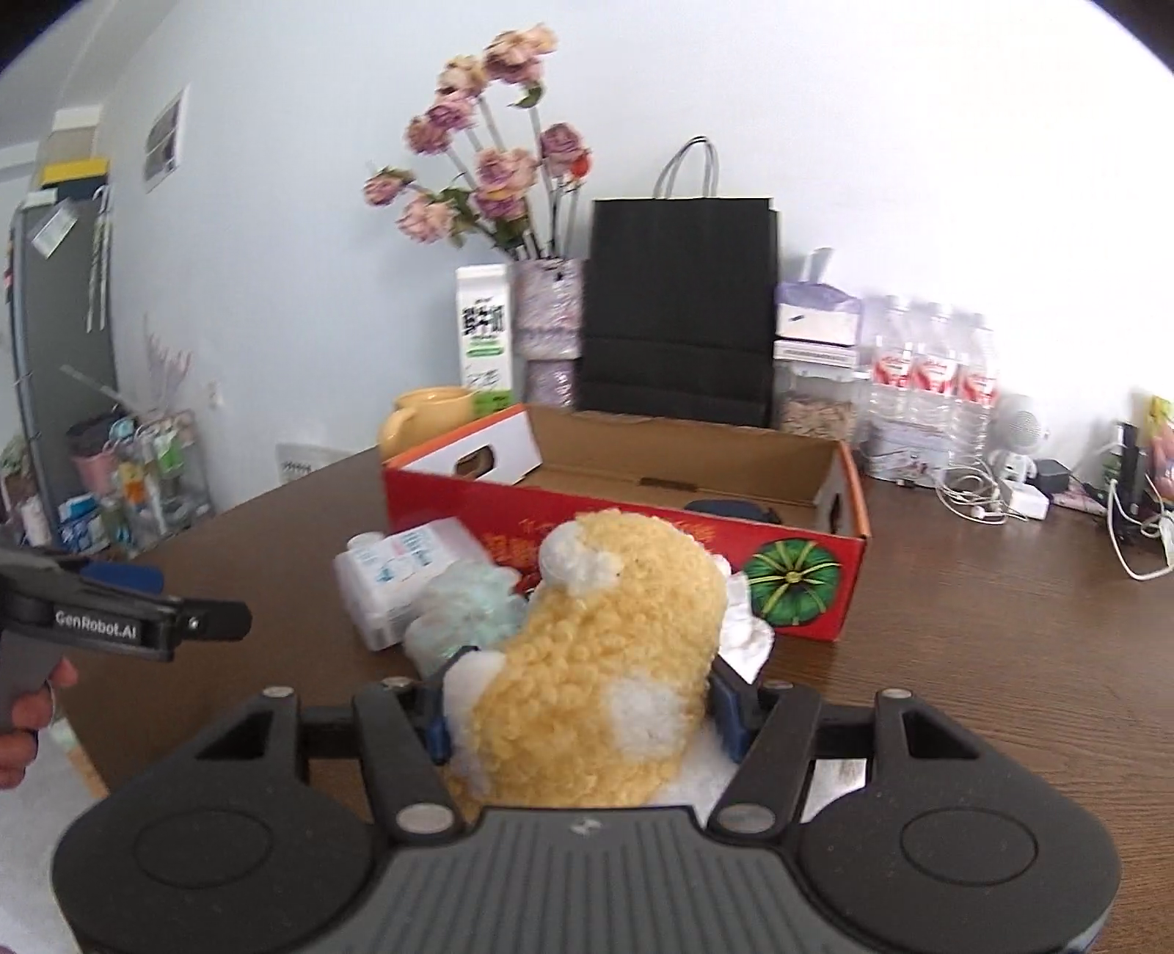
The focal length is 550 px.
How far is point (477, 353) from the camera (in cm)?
72.8
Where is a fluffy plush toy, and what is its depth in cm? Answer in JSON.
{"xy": [585, 713], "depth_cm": 10.1}
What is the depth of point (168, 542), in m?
0.419
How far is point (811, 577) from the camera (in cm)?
28.9
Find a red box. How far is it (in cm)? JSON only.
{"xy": [564, 448], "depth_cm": 56.6}
